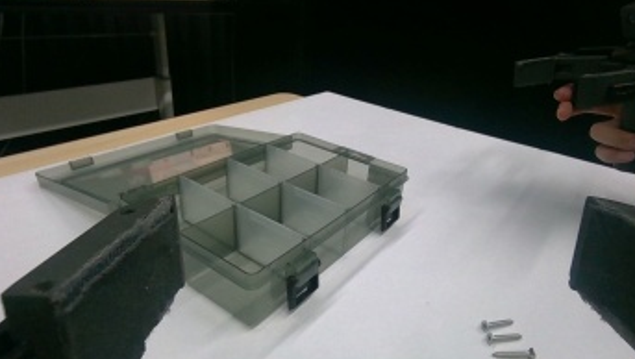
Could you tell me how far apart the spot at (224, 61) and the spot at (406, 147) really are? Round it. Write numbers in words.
one hundred fifty-one centimetres

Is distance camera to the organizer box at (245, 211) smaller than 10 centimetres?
no

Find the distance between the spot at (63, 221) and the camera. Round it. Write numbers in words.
thirty-two centimetres

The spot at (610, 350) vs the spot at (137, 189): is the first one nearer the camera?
yes

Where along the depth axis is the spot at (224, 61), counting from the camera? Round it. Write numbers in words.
one hundred eighty-four centimetres

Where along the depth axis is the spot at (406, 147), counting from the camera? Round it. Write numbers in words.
fifty-one centimetres

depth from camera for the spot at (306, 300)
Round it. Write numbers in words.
twenty-six centimetres

